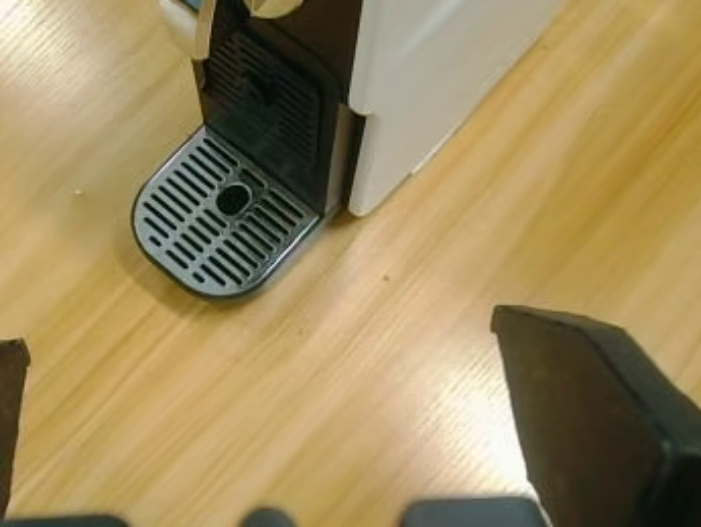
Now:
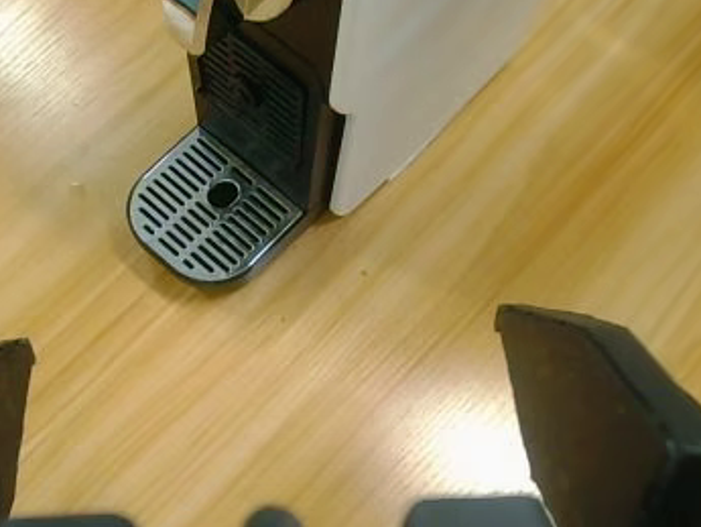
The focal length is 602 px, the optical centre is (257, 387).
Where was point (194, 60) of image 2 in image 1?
[197, 62]
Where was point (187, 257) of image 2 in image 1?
[197, 270]
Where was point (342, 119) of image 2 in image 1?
[362, 119]
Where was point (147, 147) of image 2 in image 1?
[151, 149]
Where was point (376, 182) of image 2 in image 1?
[398, 178]
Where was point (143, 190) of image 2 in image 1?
[148, 198]
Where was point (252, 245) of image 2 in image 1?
[266, 254]
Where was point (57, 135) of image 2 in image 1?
[56, 138]
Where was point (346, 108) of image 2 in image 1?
[366, 109]
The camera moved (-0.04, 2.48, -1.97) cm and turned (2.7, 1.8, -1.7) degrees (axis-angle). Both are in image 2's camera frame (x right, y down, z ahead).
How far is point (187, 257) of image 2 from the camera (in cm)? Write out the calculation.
Match in image 1: (197, 270)
Lens distortion: small
Corrected for the turn = (197, 270) rotated by (-2.7, -1.8, 1.7) degrees = (181, 297)
Parallax in y = 297 − 257 = 40 px
Pixels from centre = 297 − 387 = -90 px
Depth = (focal length × move down − pixels from centre × move ahead) / parallax = (602 × 2.48 − (-90) × (-1.97)) / 40 = (1492.96 − 177.3) / 40 = 1315.66 / 40 = 32.9 cm
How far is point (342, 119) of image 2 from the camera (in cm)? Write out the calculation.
Match in image 1: (362, 119)
Lens distortion: small
Corrected for the turn = (362, 119) rotated by (-2.7, -1.8, 1.7) degrees = (348, 156)
Parallax in y = 156 − 119 = 37 px
Pixels from centre = 156 − 387 = -231 px
Depth = (focal length × move down − pixels from centre × move ahead) / parallax = (602 × 2.48 − (-231) × (-1.97)) / 37 = (1492.96 − 455.07) / 37 = 1037.89 / 37 = 28.1 cm
